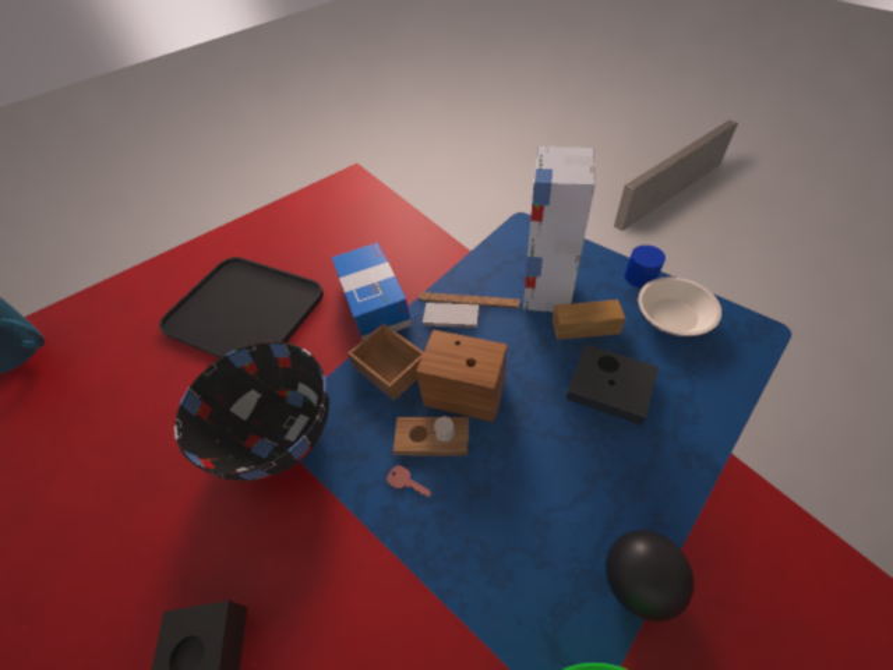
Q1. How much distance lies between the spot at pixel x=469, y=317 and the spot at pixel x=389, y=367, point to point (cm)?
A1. 12.3

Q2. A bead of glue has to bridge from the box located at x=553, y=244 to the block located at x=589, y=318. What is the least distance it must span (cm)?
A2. 0.9

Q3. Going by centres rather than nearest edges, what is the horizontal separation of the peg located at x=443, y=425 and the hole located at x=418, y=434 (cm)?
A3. 2.9

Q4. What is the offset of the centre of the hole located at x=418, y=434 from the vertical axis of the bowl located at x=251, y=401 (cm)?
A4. 16.1

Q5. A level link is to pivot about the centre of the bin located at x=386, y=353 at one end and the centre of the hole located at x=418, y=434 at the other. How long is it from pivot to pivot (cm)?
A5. 10.3

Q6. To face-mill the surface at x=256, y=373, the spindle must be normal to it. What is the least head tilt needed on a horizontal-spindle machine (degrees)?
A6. 26

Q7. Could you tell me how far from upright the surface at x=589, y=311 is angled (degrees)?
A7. 90

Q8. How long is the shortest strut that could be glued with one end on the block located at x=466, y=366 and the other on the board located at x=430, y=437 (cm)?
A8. 0.6

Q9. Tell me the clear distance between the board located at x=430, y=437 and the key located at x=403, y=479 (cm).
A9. 1.3

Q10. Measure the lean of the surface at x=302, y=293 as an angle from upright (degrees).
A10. 90

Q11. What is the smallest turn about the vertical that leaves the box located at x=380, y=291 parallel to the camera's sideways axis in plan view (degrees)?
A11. 68

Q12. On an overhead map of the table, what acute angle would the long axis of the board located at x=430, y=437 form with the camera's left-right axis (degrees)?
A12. 2

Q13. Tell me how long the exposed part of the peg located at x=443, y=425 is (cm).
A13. 1.7

